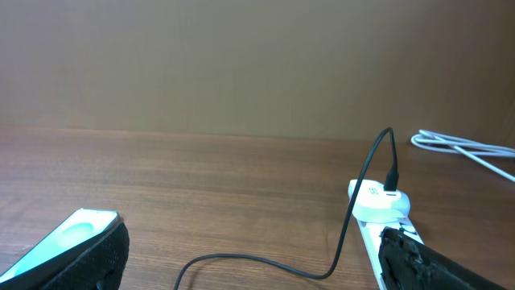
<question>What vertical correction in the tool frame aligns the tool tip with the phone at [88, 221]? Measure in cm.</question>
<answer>Down 17.2 cm.</answer>
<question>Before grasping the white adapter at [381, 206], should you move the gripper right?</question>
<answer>Yes.</answer>
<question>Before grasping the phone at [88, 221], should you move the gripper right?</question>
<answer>No.</answer>
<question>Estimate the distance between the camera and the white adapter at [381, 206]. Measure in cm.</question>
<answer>Approx. 32.2 cm.</answer>
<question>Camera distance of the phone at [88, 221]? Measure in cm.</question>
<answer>Approx. 35.4 cm.</answer>
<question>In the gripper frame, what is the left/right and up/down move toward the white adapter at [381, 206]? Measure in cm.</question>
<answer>Right 15.6 cm / down 13.3 cm.</answer>
